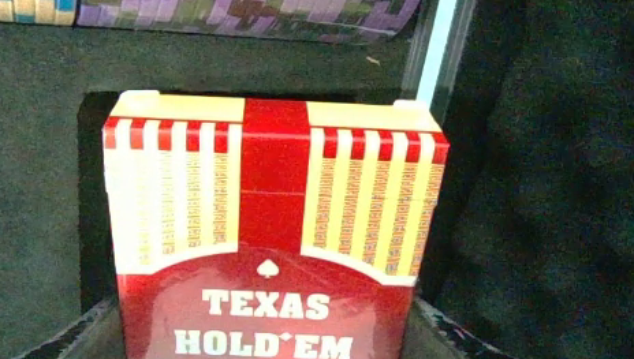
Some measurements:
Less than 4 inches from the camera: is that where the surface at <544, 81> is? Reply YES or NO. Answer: NO
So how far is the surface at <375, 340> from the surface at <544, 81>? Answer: about 3.0 inches
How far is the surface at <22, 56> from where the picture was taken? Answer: about 4.3 inches
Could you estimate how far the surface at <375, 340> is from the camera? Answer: about 5.2 inches
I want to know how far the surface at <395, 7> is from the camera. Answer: about 5.0 inches
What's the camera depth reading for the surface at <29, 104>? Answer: about 4.4 inches
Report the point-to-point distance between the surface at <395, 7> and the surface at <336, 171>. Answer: about 1.5 inches
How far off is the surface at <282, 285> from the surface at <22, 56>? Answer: about 2.7 inches
